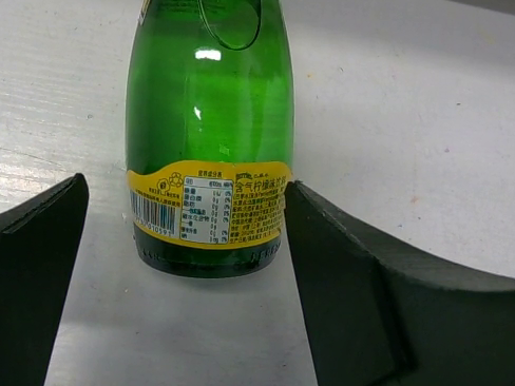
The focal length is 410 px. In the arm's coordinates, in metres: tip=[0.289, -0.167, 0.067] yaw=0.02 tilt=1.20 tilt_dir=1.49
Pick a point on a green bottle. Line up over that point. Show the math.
Green bottle: at (210, 115)
Going straight down, the gripper lands at: (184, 188)
Offset right in the picture: about 0.004 m
Offset up in the picture: about 0.022 m
Picture right, in the arm's axes = (cos(yaw), sin(yaw)) = (cos(0.02), sin(0.02)) = (1.000, 0.020)
Picture up, in the arm's axes = (-sin(yaw), cos(yaw)) = (-0.020, 1.000)
Move = offset right * picture right + offset up * picture up = 0.004 * (1.000, 0.020) + 0.022 * (-0.020, 1.000) = (0.004, 0.022) m
Target = tip + move = (0.289, -0.167) + (0.004, 0.022) = (0.293, -0.145) m
Length of the move = sqrt(0.004^2 + 0.022^2) = 0.022 m
Lined up to begin with (within 0.02 m)? 0.022 >= 0.02, so no
